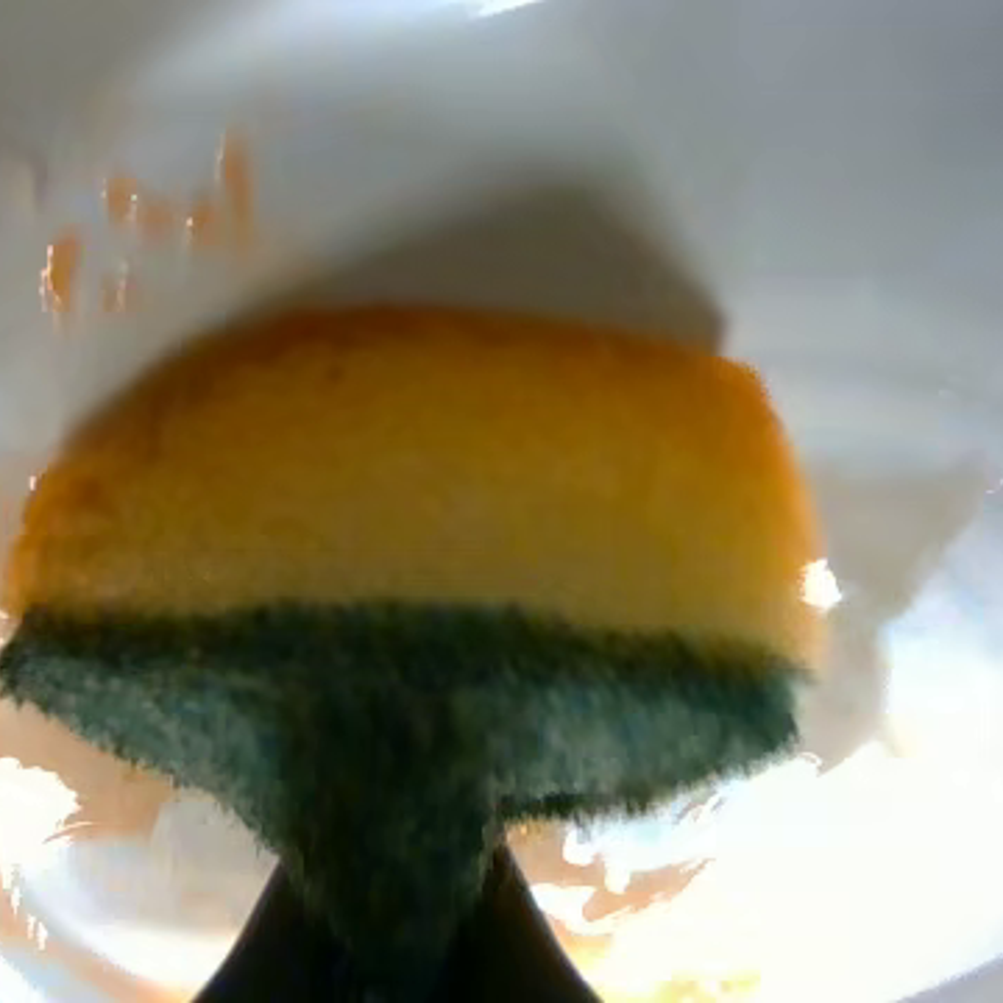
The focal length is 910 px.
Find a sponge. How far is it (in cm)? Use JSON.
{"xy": [419, 544], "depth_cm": 7.0}
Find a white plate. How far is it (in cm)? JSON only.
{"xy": [965, 185], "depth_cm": 6.7}
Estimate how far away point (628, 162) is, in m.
0.07
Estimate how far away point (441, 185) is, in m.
0.07
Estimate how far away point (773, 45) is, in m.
0.06
